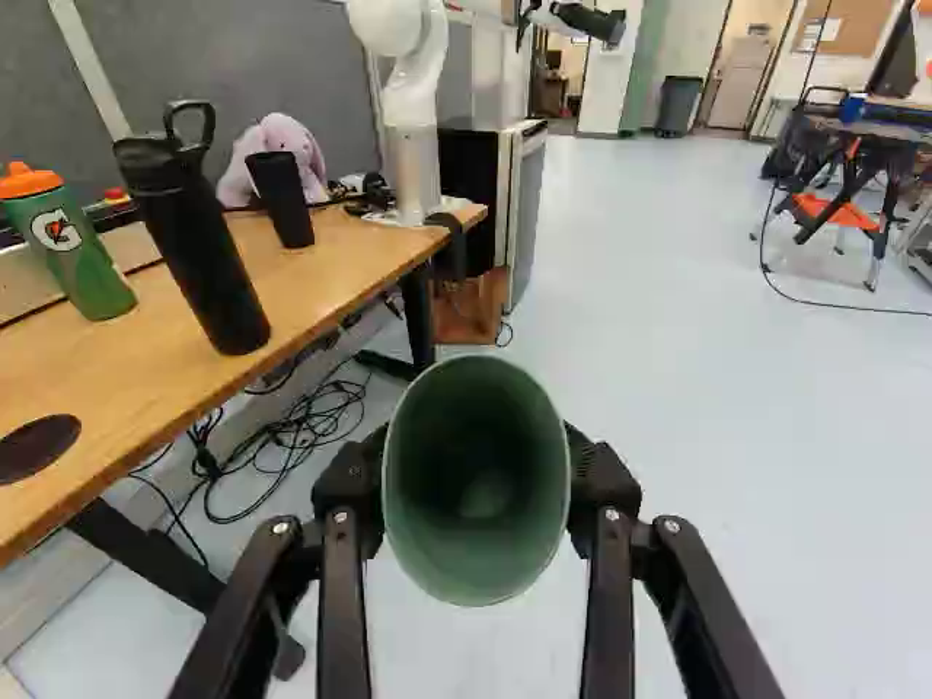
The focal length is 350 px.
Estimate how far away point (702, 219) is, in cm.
299.3
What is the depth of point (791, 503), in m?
1.054
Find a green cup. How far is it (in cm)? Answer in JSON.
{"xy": [479, 575], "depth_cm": 12.8}
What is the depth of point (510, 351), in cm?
160.6
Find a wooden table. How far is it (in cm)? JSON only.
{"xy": [313, 291], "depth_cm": 60.2}
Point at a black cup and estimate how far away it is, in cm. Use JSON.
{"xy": [280, 198], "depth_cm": 67.1}
